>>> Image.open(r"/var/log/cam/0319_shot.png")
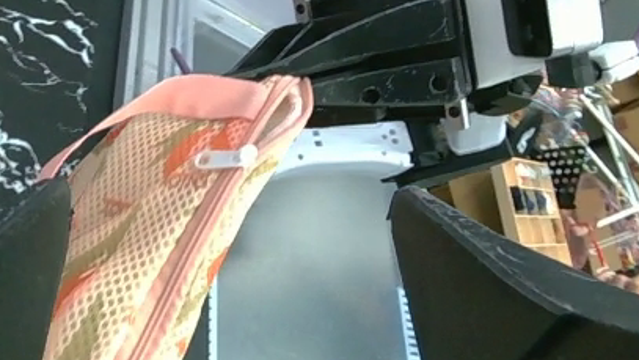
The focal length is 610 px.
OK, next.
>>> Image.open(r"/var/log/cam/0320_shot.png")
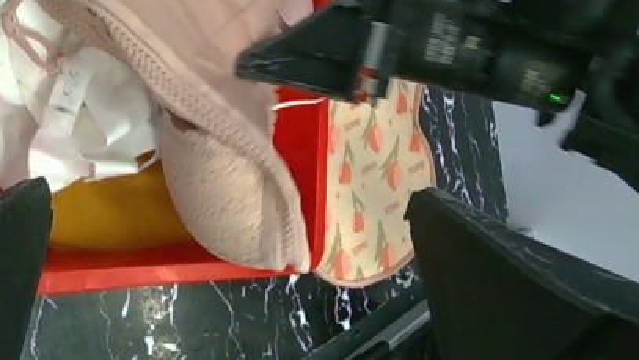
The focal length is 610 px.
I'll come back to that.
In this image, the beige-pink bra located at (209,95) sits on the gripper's left.
